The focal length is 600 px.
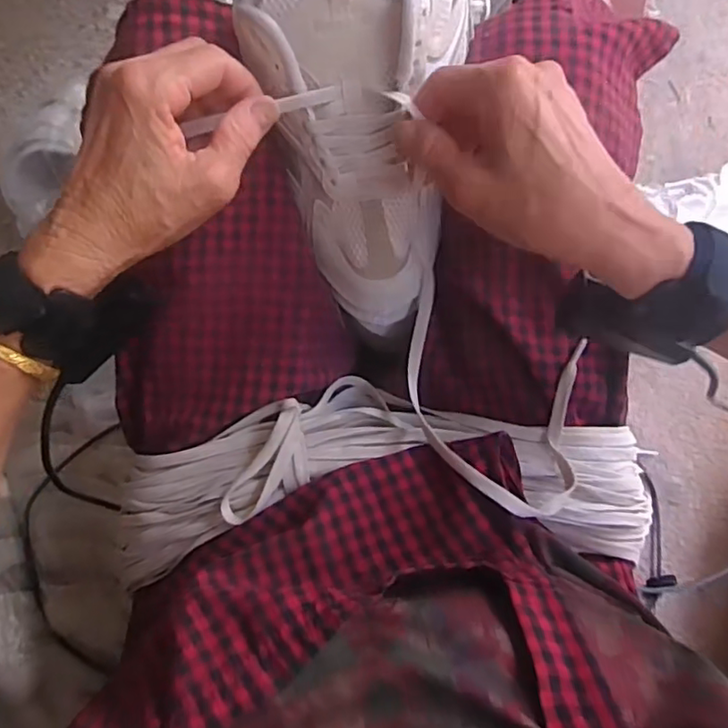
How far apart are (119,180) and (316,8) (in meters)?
0.13

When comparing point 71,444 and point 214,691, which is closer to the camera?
point 214,691

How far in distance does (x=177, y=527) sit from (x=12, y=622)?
0.32 meters

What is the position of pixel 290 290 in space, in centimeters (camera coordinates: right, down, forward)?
(-4.7, -4.7, 38.2)

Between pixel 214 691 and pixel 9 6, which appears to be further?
pixel 9 6

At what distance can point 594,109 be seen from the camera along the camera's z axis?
1.134 ft

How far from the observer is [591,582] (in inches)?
12.52

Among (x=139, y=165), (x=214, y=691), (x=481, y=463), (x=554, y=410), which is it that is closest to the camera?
(x=214, y=691)

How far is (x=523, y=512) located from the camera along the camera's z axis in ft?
1.03

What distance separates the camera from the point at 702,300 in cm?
25.5

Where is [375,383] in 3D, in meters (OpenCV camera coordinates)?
(0.008, 0.014, 0.422)

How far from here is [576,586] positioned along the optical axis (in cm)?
30.7

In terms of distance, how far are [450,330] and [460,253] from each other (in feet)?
0.17

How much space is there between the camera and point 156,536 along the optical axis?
37.8 cm

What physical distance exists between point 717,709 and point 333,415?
0.24m

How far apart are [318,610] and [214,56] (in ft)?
0.89

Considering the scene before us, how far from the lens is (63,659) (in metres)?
0.58

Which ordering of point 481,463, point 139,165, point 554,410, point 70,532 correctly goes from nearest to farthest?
1. point 139,165
2. point 481,463
3. point 554,410
4. point 70,532

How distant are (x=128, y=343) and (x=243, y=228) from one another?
0.353 ft

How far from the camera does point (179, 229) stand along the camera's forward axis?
0.987ft

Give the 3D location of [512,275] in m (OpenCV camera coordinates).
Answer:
(0.091, -0.054, 0.365)

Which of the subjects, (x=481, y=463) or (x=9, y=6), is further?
(x=9, y=6)

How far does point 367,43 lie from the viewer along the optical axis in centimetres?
31.6
